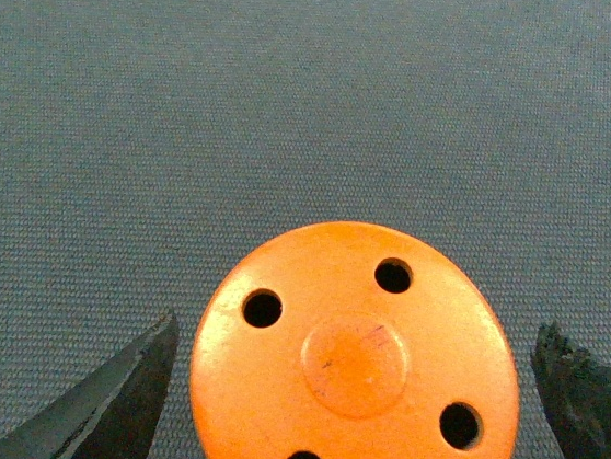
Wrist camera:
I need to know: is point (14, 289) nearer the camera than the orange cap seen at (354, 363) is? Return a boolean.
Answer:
false
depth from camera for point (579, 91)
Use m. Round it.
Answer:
Looks like 0.20 m.
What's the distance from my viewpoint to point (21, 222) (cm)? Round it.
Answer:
The camera is 16 cm from point (21, 222).
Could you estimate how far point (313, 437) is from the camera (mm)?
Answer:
68 mm from the camera.
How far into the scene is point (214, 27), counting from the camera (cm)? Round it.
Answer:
22 cm.
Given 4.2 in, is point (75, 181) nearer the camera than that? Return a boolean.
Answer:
false
